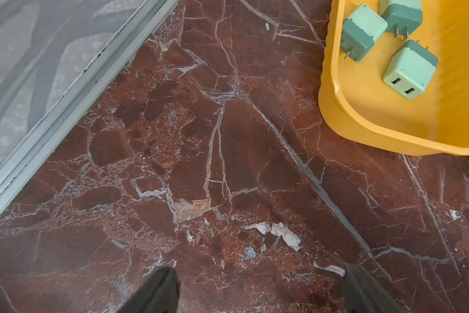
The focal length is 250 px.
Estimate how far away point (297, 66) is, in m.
0.278
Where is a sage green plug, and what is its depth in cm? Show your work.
Position in the image: (410, 71)
Edges: (392, 57), (428, 82)
Size in the image = sqrt((428 - 392)**2 + (82 - 57)**2) = 44 px
Physical size ~ 4.5 cm
Depth = focal length * physical size / size in the image = 250 * 4.5 / 44 = 25.6 cm
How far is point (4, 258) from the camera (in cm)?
20.0
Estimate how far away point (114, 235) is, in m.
0.214
